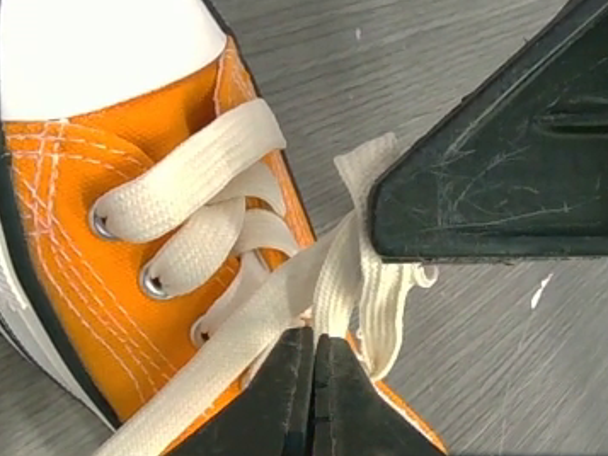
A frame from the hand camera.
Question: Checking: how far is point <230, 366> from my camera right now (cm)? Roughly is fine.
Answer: 15 centimeters

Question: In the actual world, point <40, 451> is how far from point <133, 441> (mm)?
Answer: 48 millimeters

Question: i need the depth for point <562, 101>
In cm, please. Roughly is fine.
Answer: 13 centimeters

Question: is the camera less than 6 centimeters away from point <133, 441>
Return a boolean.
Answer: False

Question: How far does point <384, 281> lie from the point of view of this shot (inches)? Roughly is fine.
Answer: 5 inches

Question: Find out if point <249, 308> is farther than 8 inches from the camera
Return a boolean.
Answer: False

